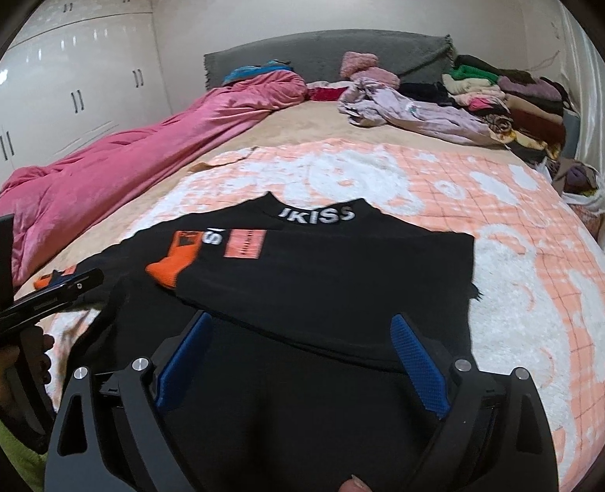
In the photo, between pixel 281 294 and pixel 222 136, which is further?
pixel 222 136

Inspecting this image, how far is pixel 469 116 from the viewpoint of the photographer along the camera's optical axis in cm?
84.4

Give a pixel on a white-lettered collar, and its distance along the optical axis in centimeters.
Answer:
(315, 214), 29.9 centimeters

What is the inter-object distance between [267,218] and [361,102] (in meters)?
0.771

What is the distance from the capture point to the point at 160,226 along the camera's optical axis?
33.2 centimetres

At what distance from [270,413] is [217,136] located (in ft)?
2.863

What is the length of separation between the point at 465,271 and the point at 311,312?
0.534ft

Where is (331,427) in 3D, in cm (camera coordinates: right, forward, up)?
(2.0, 12.6, -12.2)

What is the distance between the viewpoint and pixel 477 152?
1.698 feet

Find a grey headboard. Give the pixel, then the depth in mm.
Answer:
(323, 52), 1433 mm

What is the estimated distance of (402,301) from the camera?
0.639ft

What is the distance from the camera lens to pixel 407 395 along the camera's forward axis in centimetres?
13.4

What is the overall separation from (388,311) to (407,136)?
0.633m

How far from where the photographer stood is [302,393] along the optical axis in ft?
0.487

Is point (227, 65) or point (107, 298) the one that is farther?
point (227, 65)

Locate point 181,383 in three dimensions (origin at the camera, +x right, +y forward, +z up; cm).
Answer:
(-4.6, 7.1, -5.1)

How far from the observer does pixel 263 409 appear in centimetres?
14.1

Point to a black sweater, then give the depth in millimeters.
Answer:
(343, 275), 229 millimeters

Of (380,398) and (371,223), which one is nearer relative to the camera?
(380,398)

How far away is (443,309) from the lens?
17.8 centimetres
